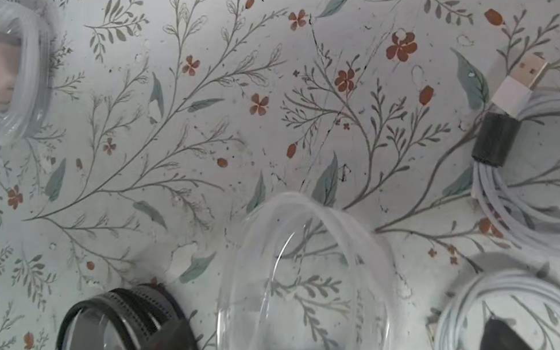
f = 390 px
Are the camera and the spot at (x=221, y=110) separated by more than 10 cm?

Yes

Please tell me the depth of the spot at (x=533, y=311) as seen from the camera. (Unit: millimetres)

~163 mm

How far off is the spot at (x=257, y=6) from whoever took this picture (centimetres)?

~24.3 cm

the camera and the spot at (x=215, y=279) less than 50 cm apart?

Yes

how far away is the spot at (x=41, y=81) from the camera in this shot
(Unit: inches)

~13.6 in

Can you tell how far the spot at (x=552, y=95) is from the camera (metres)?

~0.157 m

